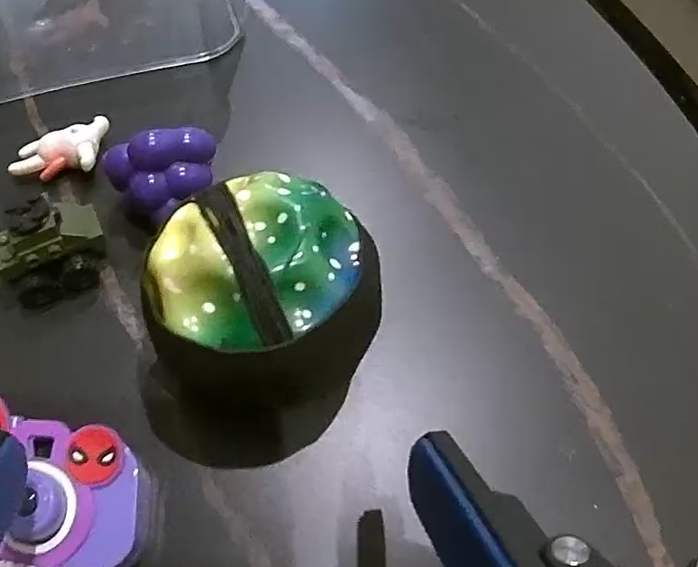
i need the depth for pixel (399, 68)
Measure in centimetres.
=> 25.4
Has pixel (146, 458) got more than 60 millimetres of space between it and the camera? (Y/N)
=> Y
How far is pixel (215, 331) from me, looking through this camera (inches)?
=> 4.6
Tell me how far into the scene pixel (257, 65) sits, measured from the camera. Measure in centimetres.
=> 24.6
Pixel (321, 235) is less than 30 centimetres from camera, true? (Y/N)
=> Y
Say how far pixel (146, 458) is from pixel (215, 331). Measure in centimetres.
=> 5.8
